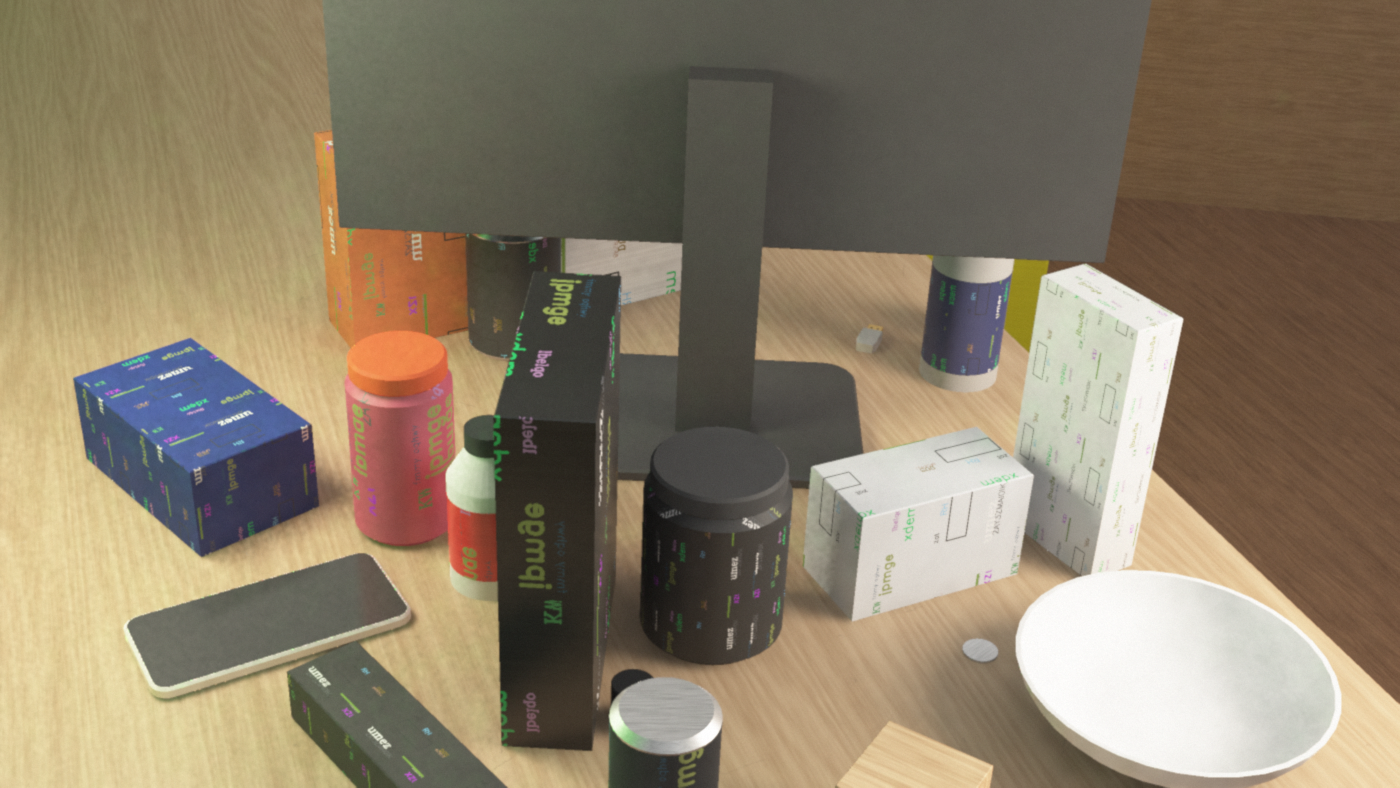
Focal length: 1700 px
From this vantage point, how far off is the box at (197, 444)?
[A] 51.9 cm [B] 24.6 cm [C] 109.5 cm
C
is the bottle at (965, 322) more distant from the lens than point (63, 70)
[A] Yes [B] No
B
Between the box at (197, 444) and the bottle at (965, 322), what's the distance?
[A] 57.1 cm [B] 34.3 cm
A
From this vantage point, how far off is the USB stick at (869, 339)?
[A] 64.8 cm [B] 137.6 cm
B
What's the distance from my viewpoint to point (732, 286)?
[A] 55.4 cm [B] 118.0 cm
B
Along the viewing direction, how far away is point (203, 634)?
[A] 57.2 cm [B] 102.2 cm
B
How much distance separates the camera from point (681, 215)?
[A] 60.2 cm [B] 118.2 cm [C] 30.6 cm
B
